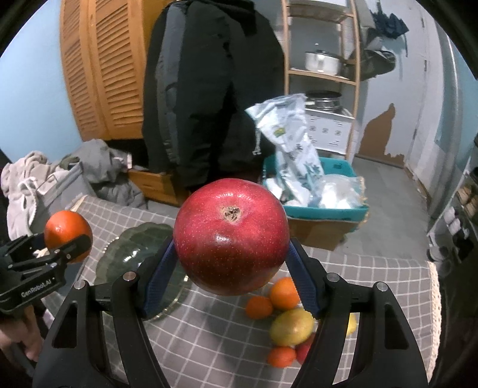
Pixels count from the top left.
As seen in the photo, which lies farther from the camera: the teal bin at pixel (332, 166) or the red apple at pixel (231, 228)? the teal bin
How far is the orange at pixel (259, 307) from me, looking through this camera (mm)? roughly 258mm
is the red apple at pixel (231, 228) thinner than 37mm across no
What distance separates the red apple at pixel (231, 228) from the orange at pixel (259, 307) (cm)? roughly 24.9cm
